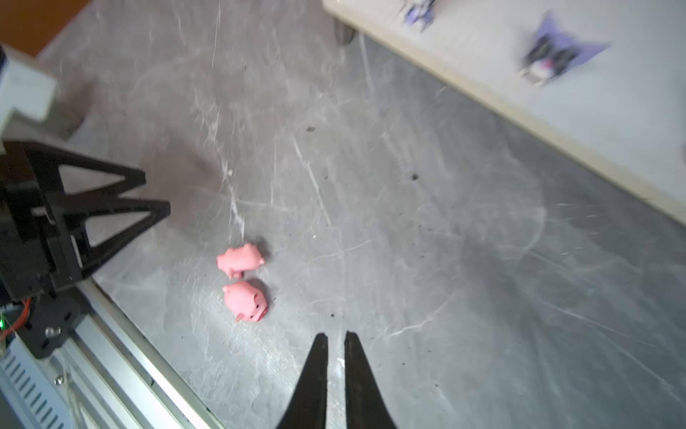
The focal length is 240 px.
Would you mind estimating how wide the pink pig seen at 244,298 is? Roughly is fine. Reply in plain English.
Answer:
Around 0.04 m across.
